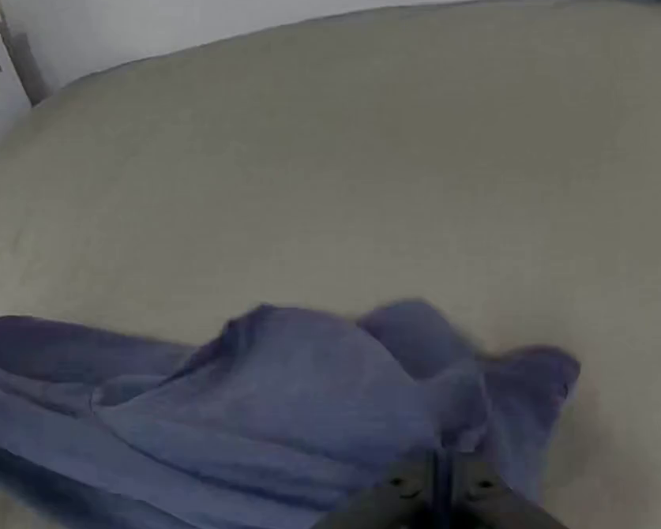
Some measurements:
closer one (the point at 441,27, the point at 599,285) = The point at 599,285.
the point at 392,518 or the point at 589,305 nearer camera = The point at 392,518.
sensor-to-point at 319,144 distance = 475 millimeters.
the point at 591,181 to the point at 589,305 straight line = 132 millimeters.
